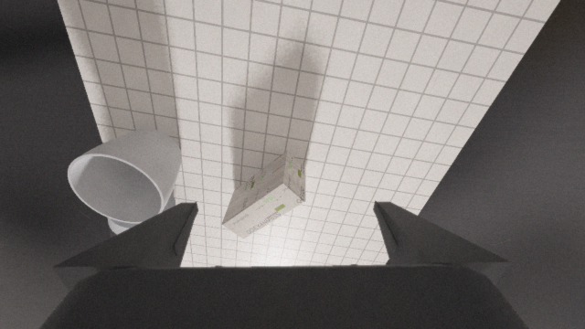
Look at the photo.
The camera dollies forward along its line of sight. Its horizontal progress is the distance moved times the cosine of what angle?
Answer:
55 degrees
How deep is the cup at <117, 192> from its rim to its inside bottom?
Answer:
5.3cm
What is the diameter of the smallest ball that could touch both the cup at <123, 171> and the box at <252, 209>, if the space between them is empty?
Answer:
4.8cm
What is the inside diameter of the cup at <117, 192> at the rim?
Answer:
6.5cm
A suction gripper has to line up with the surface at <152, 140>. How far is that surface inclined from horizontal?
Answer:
78 degrees
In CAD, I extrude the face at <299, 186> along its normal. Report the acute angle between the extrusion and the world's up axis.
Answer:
90 degrees
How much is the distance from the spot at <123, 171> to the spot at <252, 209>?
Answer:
12.8cm
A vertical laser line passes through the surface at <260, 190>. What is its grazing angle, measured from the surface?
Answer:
0 degrees
